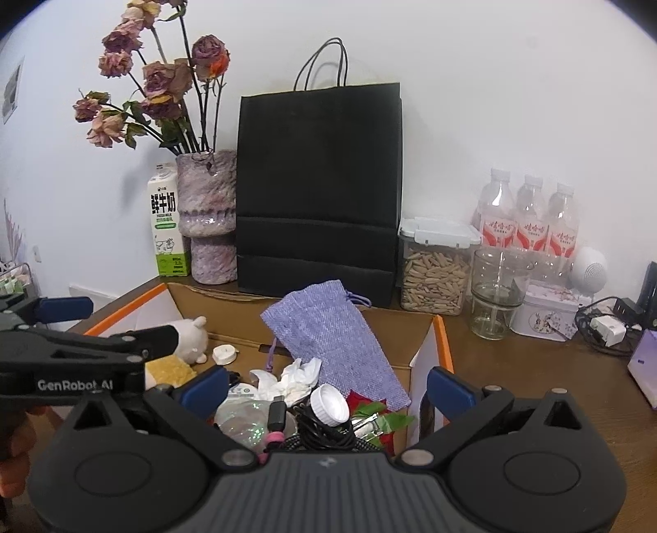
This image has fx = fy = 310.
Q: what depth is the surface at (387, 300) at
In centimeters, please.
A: About 44.1cm.
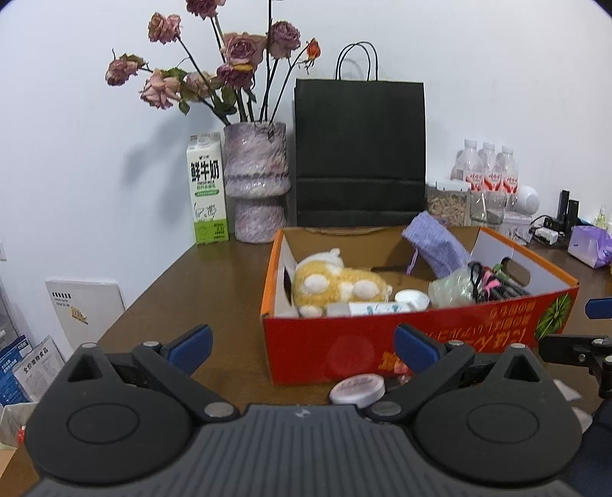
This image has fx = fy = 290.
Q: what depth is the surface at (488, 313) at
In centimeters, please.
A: About 19.5cm.
